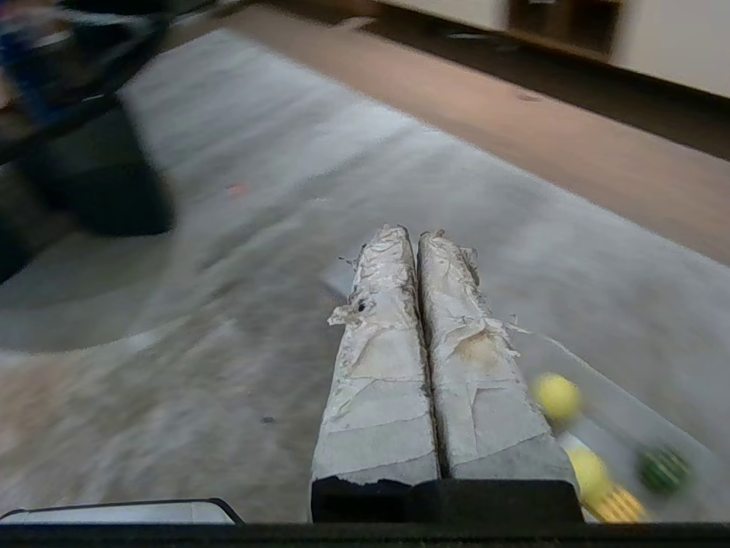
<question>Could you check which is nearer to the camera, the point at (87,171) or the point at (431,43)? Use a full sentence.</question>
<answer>Looking at the point at (87,171) and the point at (431,43), what sits nearer the lens is the point at (87,171).</answer>
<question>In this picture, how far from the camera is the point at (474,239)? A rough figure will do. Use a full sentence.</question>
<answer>The camera sees the point at (474,239) at a depth of 1.04 m.</answer>
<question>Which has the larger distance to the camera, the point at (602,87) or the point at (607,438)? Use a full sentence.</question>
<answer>Of the point at (602,87) and the point at (607,438), the one sitting further away is the point at (602,87).</answer>
